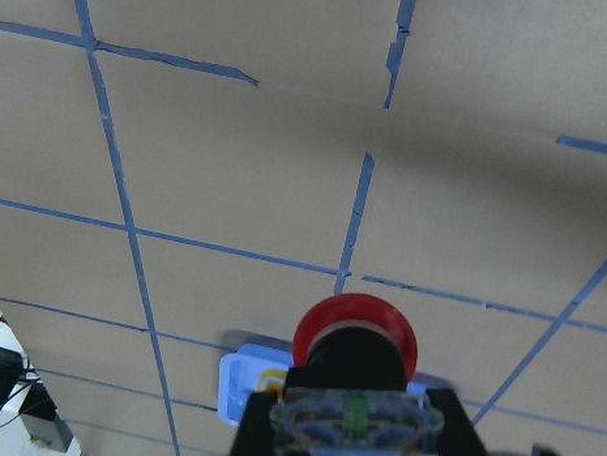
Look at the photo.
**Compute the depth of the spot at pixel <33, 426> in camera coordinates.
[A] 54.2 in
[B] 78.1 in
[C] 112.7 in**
A

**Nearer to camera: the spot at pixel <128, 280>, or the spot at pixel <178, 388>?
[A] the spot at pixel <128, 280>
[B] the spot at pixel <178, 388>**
A

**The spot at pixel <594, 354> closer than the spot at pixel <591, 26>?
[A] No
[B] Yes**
A

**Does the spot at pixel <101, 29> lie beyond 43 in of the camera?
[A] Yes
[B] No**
B

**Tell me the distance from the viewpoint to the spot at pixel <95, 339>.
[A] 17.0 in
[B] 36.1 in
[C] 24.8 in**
B

